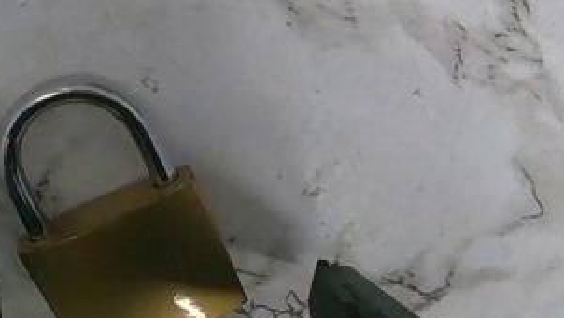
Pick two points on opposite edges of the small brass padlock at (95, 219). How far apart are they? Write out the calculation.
True size ≈ 3.7 cm
Edges: (19, 254), (192, 175)
Size in the image = √((192 − 19)² + (254 − 175)²) = 190 px
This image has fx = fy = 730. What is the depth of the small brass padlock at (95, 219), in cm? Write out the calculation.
Distance = focal length × true size / size in the image = 730 × 3.7 / 190 = 14.2 cm
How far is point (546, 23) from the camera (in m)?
0.14
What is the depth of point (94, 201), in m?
0.15
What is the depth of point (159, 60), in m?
0.14
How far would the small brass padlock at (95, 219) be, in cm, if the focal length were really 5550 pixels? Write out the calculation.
Distance = focal length × true size / size in the image = 5550 × 3.7 / 190 = 108.1 cm
